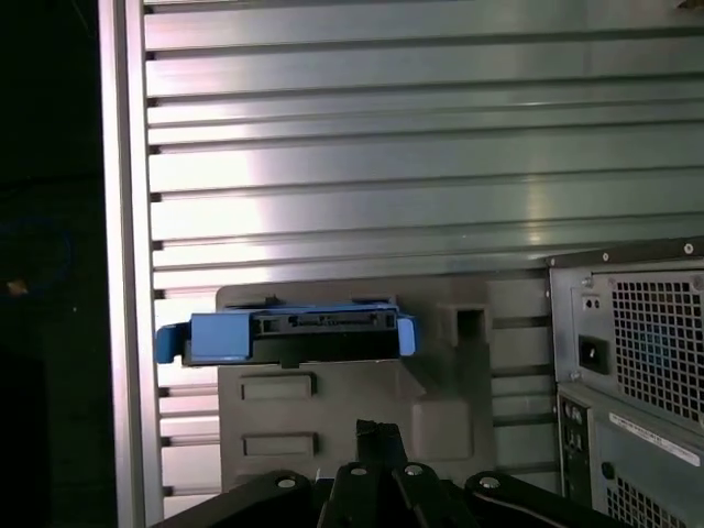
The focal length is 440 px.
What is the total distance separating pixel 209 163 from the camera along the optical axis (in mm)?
358

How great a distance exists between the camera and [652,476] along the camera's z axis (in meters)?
0.24

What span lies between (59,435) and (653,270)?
1359mm

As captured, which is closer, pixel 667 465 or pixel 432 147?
pixel 667 465

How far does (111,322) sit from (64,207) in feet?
3.31

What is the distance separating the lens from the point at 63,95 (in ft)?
3.82

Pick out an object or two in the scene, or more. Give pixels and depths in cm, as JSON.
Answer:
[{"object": "disk", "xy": [287, 334], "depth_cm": 20.0}]

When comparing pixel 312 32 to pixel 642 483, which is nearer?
pixel 642 483

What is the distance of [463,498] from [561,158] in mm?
332

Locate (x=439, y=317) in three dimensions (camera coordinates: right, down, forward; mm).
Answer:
(69, 38, 344)

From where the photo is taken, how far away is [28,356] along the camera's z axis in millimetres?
1134

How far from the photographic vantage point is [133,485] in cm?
34.6

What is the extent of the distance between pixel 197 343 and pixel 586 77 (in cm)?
37.4

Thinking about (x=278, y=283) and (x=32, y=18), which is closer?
(x=278, y=283)

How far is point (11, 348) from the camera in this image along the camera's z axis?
1133mm

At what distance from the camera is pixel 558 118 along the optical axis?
1.194 feet

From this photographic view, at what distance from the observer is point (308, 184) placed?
35.8cm

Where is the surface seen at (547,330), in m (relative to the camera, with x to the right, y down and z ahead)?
(0.160, 0.050, 0.356)
